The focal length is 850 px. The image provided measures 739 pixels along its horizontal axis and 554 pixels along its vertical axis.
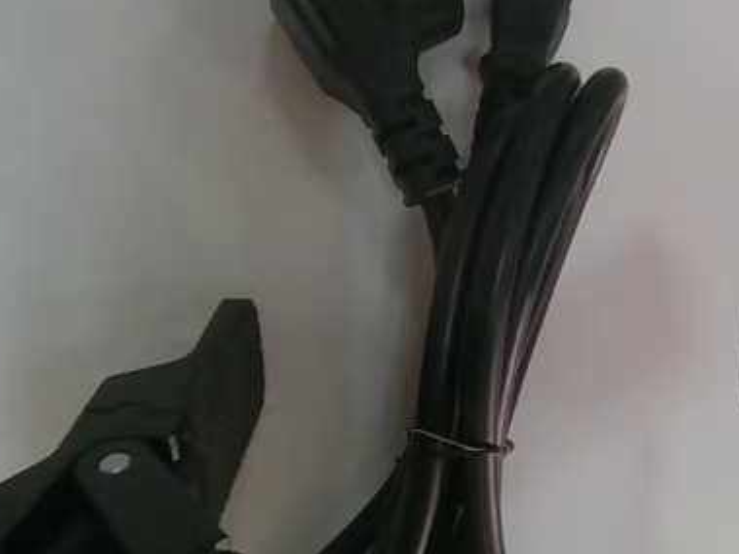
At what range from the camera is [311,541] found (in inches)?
3.81

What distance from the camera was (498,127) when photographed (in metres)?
0.087

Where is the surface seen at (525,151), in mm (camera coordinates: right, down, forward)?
(16, -13, 85)

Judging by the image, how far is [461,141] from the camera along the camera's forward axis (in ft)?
0.319

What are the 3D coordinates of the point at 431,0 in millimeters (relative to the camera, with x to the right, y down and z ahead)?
(6, -27, 84)

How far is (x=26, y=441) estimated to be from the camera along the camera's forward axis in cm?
9.0

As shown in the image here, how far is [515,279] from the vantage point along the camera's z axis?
8.5cm

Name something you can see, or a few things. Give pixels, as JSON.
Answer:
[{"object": "cable", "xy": [494, 256]}]

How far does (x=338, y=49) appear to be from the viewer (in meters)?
0.085

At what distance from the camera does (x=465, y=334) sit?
84 millimetres

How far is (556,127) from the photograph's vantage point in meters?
0.086
